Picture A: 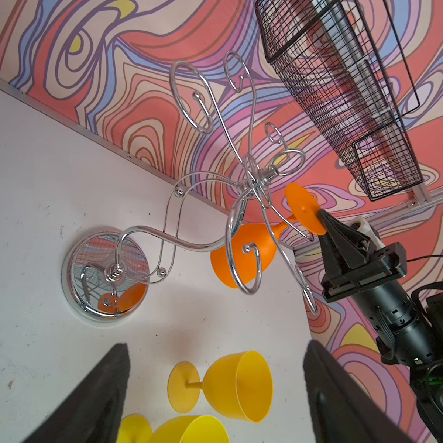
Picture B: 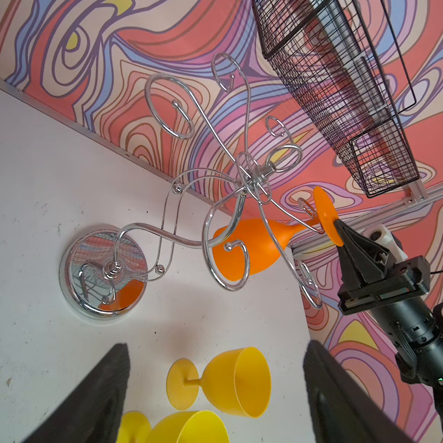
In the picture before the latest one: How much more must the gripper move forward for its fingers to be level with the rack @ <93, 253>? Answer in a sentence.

The forward offset of the rack @ <93, 253> from the gripper's fingertips along the approach axis is 29.5 cm.

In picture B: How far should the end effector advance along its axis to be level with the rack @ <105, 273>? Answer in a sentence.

Only counting the approach direction, the rack @ <105, 273> is forward of the fingertip plane by 27.7 cm.

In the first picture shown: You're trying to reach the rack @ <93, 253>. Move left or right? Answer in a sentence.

The side of the gripper that the rack @ <93, 253> is on is the left.

